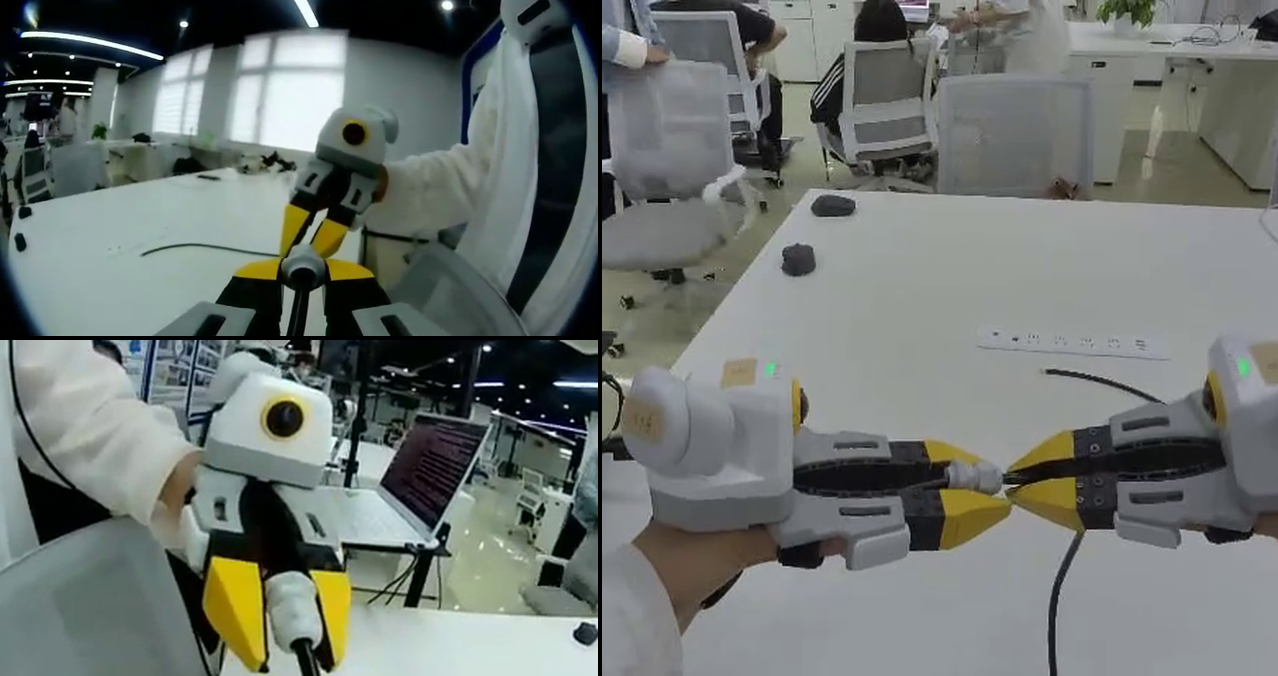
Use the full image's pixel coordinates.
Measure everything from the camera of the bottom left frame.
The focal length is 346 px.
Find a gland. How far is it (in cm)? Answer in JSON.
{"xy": [294, 611], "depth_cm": 12.8}
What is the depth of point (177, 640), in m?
0.365
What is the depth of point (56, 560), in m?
0.221
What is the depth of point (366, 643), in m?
0.554
